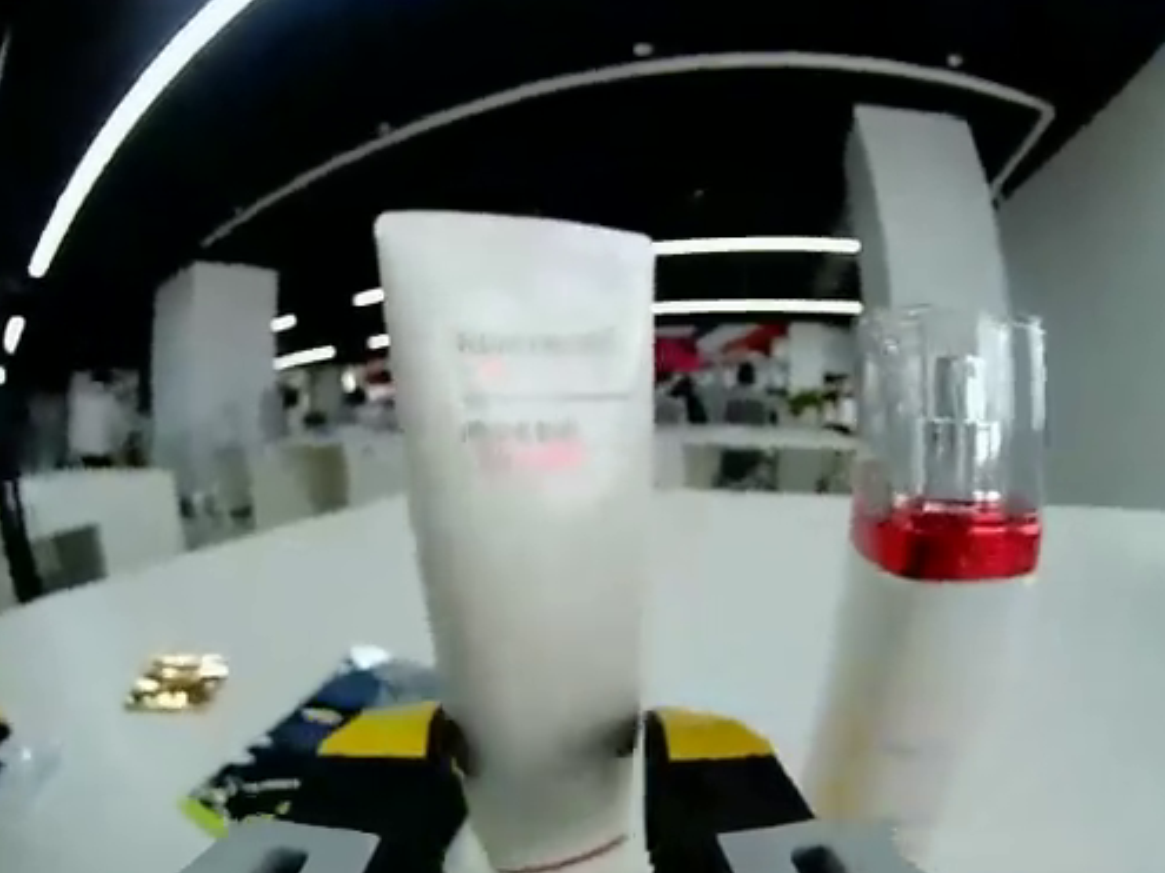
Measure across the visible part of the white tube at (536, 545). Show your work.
Physical size ≈ 4.5 cm
Edges: (418, 561), (645, 532)
Size in the image = √((645 − 418)² + (561 − 532)²) = 229 px
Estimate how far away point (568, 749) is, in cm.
10.3
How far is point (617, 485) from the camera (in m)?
0.094
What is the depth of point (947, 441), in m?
0.067
